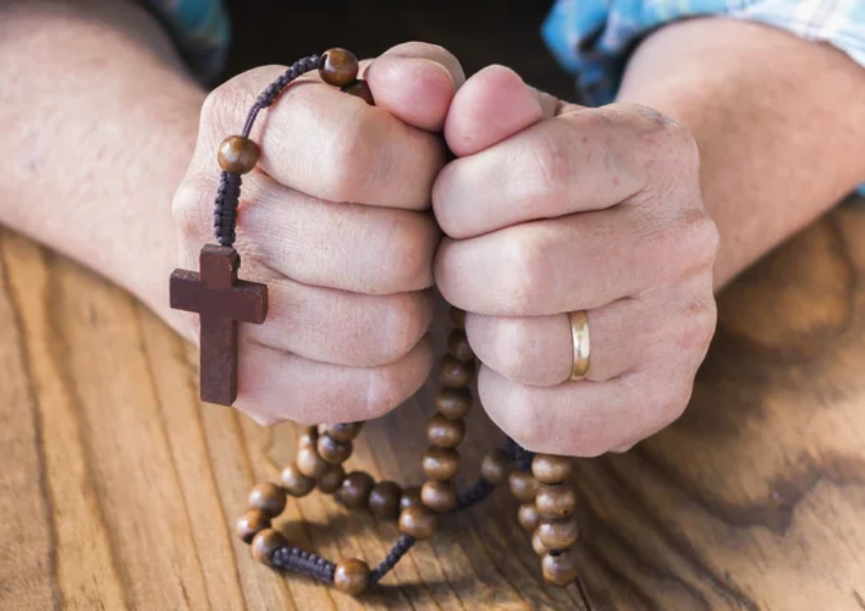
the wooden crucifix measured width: 1.0 inches.
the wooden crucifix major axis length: 1.6 inches.
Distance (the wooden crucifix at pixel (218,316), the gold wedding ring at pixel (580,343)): 3.7 inches.
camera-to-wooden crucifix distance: 15.5 inches.
